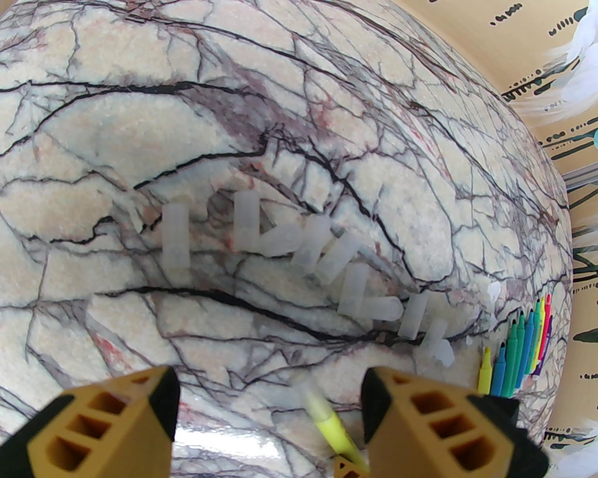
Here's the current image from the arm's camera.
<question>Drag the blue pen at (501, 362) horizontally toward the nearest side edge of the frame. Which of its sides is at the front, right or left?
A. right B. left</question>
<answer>A</answer>
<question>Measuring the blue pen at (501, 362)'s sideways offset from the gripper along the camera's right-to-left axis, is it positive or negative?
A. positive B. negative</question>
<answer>B</answer>
